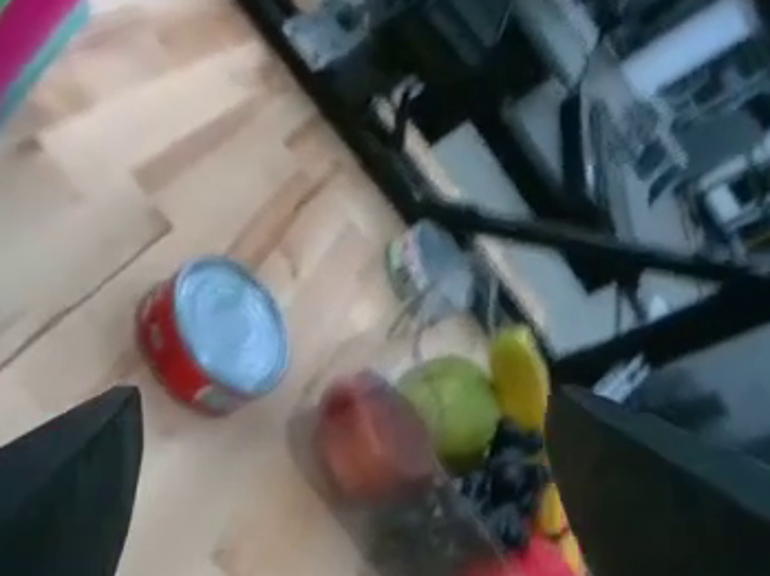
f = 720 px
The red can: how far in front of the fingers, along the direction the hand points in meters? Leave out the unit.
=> 0.250
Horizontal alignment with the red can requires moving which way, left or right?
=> left
